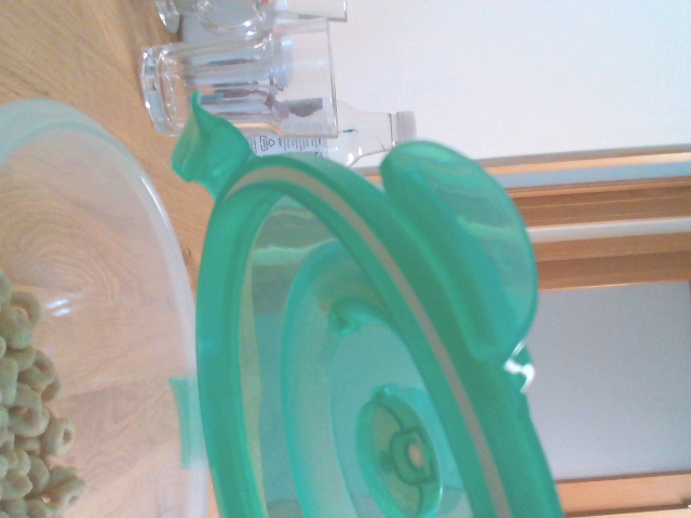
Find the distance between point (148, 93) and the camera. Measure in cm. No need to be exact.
49cm
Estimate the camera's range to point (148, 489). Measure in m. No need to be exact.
0.44m
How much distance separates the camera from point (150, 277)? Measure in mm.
461mm
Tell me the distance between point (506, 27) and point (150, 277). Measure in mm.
546mm
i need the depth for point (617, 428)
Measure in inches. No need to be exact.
47in
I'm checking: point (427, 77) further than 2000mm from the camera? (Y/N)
N
